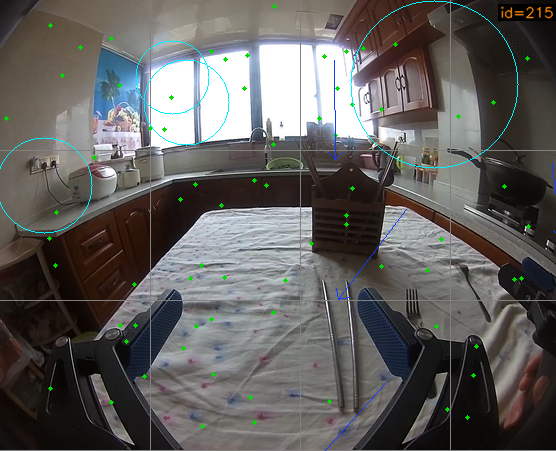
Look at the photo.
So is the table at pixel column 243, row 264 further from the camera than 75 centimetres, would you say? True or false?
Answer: false
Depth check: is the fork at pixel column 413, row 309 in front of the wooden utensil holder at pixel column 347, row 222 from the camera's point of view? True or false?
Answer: true
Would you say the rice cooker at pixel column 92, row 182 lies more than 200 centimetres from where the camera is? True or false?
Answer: false
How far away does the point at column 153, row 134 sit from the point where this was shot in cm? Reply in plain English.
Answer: Somewhere near 211.4 centimetres.
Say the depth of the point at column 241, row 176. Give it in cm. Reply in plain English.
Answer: About 152.3 centimetres from the camera.
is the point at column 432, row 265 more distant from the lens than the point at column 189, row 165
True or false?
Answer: false
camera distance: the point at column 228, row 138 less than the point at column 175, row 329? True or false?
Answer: false
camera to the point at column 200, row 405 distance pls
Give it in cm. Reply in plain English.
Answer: 14.2 centimetres, roughly.
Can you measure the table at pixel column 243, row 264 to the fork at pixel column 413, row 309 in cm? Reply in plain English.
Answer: I'd say 30.6 centimetres.
